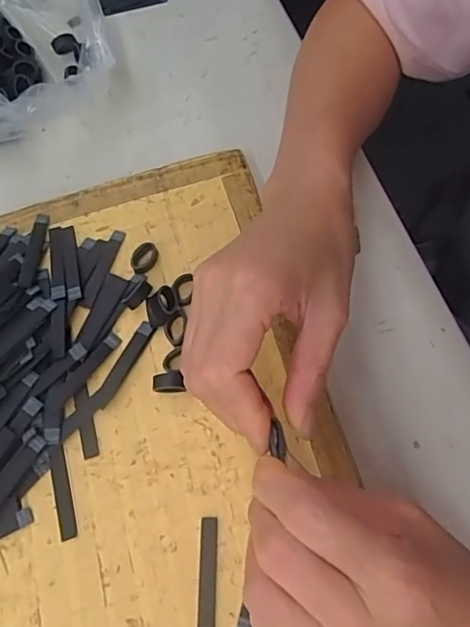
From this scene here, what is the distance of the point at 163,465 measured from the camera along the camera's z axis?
31.5cm

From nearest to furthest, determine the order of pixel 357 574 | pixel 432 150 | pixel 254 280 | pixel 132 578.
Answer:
pixel 357 574 → pixel 254 280 → pixel 132 578 → pixel 432 150

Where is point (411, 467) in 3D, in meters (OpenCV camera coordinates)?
(0.103, 0.089, 0.316)

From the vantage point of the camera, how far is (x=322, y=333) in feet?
0.82

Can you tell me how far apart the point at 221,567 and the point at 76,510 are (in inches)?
3.49

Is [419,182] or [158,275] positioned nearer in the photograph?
[158,275]

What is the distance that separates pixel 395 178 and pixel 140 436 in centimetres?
36.6

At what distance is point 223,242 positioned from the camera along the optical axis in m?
0.36

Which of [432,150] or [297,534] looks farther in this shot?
[432,150]

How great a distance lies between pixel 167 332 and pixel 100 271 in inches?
2.67

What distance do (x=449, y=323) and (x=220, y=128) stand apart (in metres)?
0.23

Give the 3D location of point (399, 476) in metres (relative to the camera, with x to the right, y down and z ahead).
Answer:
(0.095, 0.094, 0.314)

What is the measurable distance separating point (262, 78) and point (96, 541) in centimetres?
36.0

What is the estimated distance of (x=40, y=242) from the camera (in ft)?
1.21

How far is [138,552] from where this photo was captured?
301mm

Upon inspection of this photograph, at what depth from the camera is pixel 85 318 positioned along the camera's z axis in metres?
0.35

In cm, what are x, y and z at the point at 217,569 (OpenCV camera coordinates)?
(-0.9, 13.7, 29.5)

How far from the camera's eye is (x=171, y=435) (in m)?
0.32

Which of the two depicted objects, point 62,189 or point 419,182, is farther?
point 419,182

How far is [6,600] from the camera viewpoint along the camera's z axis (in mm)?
298

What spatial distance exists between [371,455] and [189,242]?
0.591ft

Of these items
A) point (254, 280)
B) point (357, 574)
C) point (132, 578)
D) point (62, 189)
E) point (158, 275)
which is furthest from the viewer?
point (62, 189)

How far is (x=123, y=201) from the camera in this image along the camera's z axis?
0.38 metres
